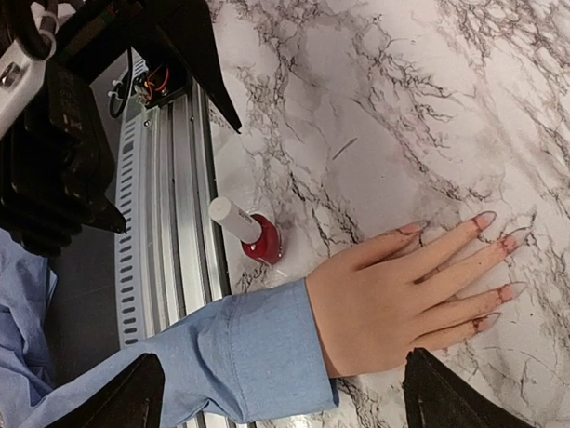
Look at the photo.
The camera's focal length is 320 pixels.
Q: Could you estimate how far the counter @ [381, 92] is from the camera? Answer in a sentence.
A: Measured from the camera, the counter @ [381, 92] is 27.6 cm away.
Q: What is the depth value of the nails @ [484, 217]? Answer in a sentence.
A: The image puts the nails @ [484, 217] at a depth of 19.7 cm.
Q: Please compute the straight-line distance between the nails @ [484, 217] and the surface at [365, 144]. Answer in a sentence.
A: The vector from the nails @ [484, 217] to the surface at [365, 144] has a length of 11.5 cm.
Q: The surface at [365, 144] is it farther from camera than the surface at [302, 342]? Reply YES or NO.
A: YES
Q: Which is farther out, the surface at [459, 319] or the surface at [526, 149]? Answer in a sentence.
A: Between the surface at [459, 319] and the surface at [526, 149], the one lying at greater depth is the surface at [526, 149].
